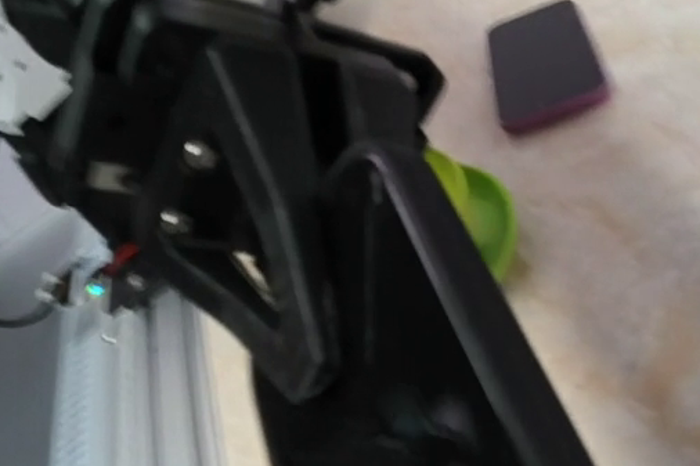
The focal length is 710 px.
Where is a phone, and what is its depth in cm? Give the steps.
Pixel: (548, 73)
Edge pixels: (495, 85), (593, 48)
Size in pixels = sqrt((593 - 495)^2 + (85 - 48)^2) = 105 px
True size ≈ 7.0 cm
Distance = focal length * true size / size in pixels = 710 * 7.0 / 105 = 47.3 cm
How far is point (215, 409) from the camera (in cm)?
39.0
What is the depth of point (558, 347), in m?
0.312
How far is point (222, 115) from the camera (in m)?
0.149
